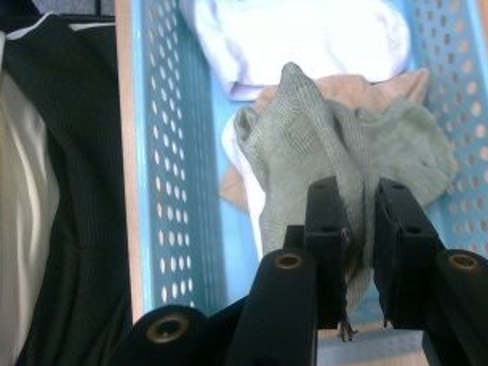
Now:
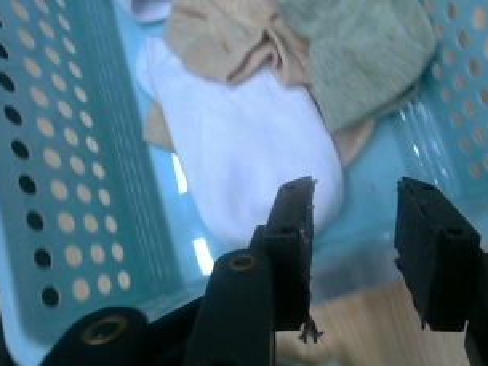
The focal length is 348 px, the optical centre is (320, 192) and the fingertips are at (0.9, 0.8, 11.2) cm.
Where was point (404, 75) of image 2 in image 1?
[429, 194]
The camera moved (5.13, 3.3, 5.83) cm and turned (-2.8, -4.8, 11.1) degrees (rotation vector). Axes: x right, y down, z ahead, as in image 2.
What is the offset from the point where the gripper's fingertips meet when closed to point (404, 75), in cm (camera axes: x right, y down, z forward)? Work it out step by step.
Match in image 1: (429, 194)
Lens distortion: small
Corrected for the turn = (429, 194) rotated by (2.8, 4.8, -11.1) degrees = (459, 152)
Parallax in y = 152 - 75 = 77 px
Pixels from centre = 152 - 192 = -40 px
Depth = (focal length * move down - pixels from centre * move ahead) / parallax = (348 * 3.3 - (-40) * 5.83) / 77 = (1148.4 - (-233.2)) / 77 = 1381.6 / 77 = 17.9 cm
Right of the camera = (x - centre x) * depth / focal length = (404 - 320) * 17.9 / 348 = 4.3 cm
Down from the camera = (y - centre y) * depth / focal length = (75 - 192) * 17.9 / 348 = -6.0 cm
Offset = (right, down, depth) - fingertips = (4.3, -6.0, 17.9) - (0.9, 0.8, 11.2) = (3.4, -6.8, 6.7) cm
If I closed now, would that point be between the fingertips? no
